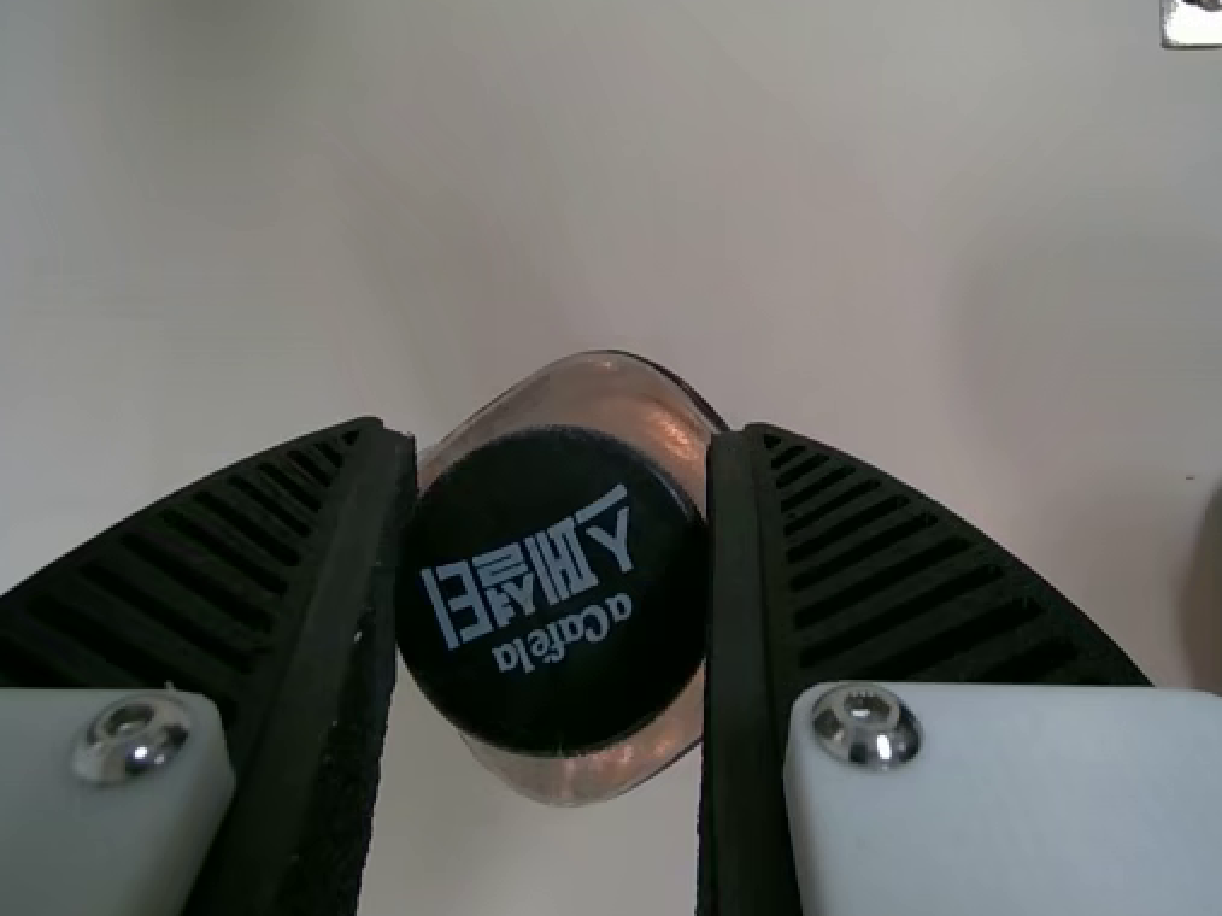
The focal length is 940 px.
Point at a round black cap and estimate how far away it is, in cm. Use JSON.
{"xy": [555, 553], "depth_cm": 11.2}
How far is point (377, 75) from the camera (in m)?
0.314
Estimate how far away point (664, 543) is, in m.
0.113
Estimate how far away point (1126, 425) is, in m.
0.263
